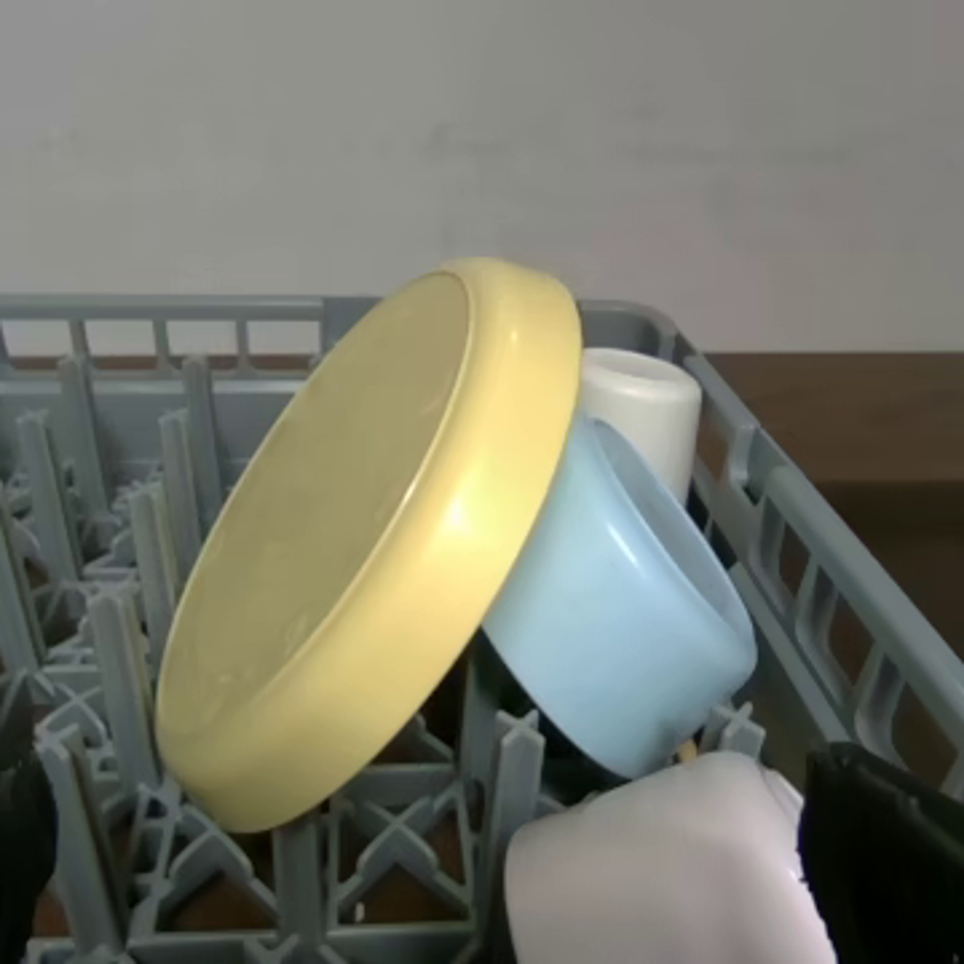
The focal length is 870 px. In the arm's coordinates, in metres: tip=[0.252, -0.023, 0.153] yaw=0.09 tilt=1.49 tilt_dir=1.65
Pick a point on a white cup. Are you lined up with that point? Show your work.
White cup: at (673, 871)
Where the gripper would land if lowered vertically: below the picture
Gap right in the picture: about 0.048 m
Gap up in the picture: about 0.033 m
Picture right, in the arm's axes = (cos(yaw), sin(yaw)) = (cos(0.09), sin(0.09)) = (0.996, 0.090)
Picture up, in the arm's axes = (-sin(yaw), cos(yaw)) = (-0.090, 0.996)
Move = gap right * picture right + gap up * picture up = 0.048 * (0.996, 0.090) + 0.033 * (-0.090, 0.996) = (0.045, 0.037) m
Target = tip + move = (0.252, -0.023) + (0.045, 0.037) = (0.297, 0.014) m
Length of the move = sqrt(0.045^2 + 0.037^2) = 0.058 m
Lined up (within 0.02 m)? 0.058 >= 0.02, so no
